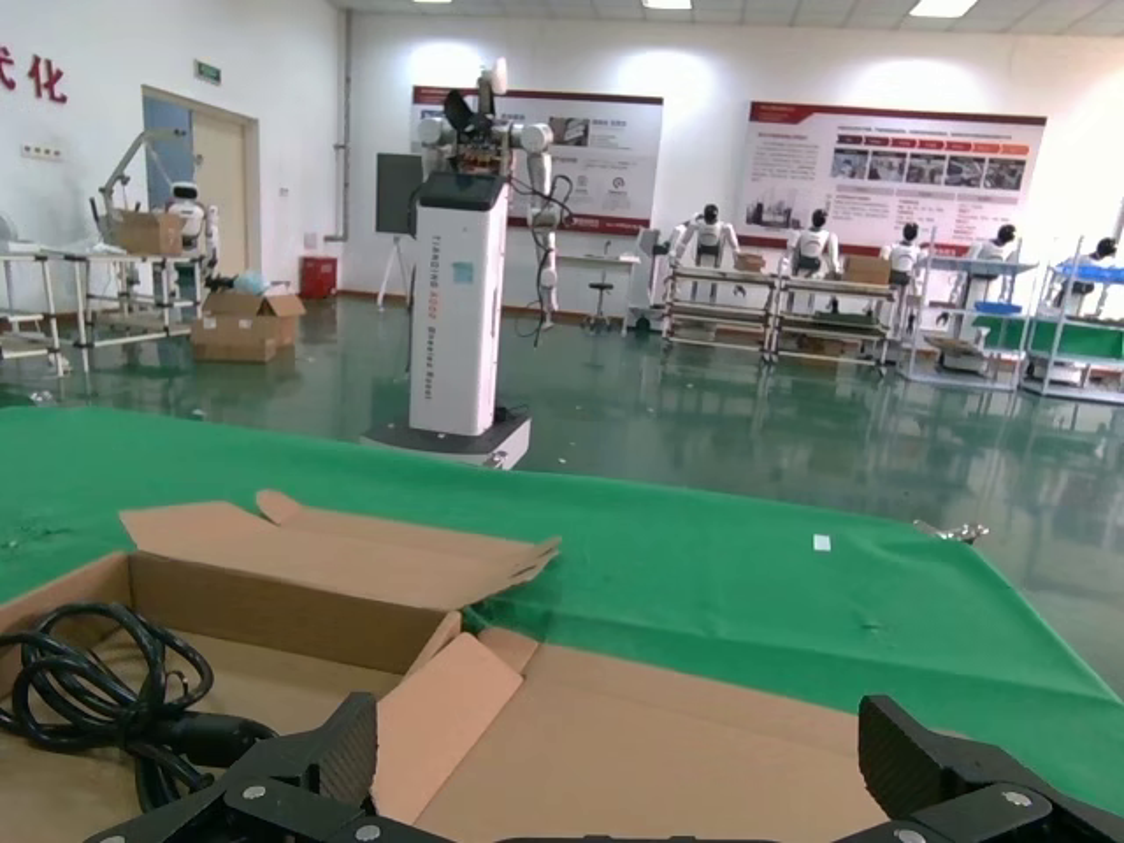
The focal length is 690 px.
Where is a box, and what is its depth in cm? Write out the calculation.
Location: (239, 325)
Opposite edges: (192, 326), (295, 326)
Size in pixels = 295 - 192 = 103 px
Physical size ~ 70.4 cm
Depth = focal length * physical size / size in pixels = 690 * 70.4 / 103 = 471.6 cm
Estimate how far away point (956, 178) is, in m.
6.08
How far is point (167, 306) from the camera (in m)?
5.20
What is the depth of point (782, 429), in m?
4.13
